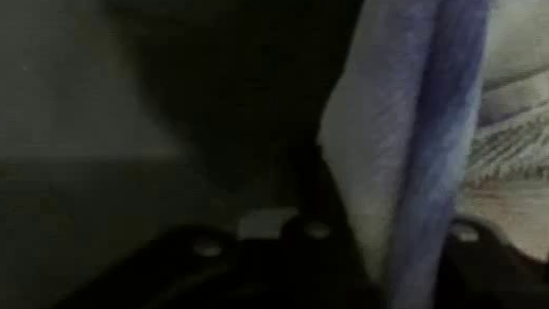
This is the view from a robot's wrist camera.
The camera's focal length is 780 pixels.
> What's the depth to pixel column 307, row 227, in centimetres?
The depth is 13.0 centimetres.
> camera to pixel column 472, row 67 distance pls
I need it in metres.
0.132 metres from the camera.
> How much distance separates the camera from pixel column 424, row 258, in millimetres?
Approximately 129 millimetres.
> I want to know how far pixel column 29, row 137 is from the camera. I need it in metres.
0.172 metres or so.
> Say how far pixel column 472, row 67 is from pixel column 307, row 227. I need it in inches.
My estimate is 1.5 inches.
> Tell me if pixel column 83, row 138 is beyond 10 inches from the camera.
No.
